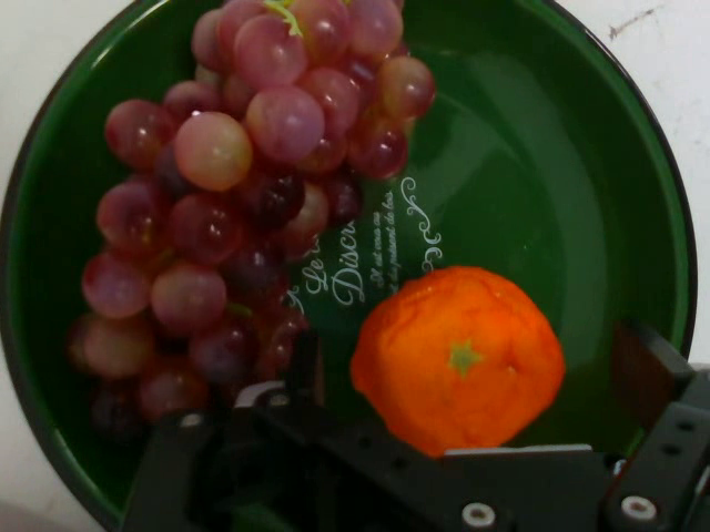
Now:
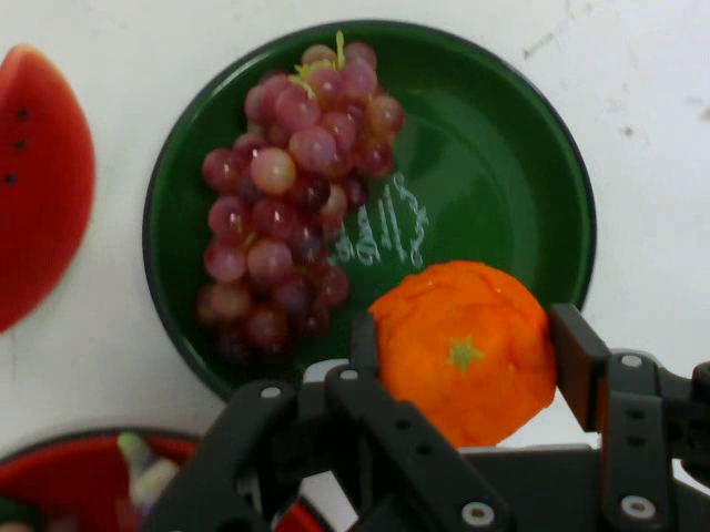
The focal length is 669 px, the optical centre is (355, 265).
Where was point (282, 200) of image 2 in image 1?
[223, 201]
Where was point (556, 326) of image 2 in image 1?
moved
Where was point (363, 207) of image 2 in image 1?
[351, 223]
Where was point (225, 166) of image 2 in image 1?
[142, 130]
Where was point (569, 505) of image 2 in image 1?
on the gripper
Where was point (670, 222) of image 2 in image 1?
out of view
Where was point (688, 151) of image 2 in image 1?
out of view
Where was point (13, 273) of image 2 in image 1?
out of view
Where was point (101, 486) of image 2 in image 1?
out of view
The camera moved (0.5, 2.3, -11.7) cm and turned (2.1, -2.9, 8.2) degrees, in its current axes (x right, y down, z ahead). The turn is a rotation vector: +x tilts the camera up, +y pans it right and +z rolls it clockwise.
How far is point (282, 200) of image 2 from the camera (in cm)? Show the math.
Match in image 1: (223, 201)
Lens distortion: small
Without the rotation = (223, 201) rotated by (-2.1, 2.9, -8.2) degrees = (252, 243)
Disparity in y = 243 − 200 = 43 px
Pixels from centre = 243 − 265 = -22 px
Depth = (focal length × move down − pixels from centre × move ahead) ÷ disparity = (669 × 2.3 − (-22) × (-11.7)) ÷ 43 = (1538.7 − 257.4) ÷ 43 = 1281.3 ÷ 43 = 29.8 cm
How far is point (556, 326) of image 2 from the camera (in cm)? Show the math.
Match in image 1: it moved, so can't triangulate
Depth ≈ 18.4 cm
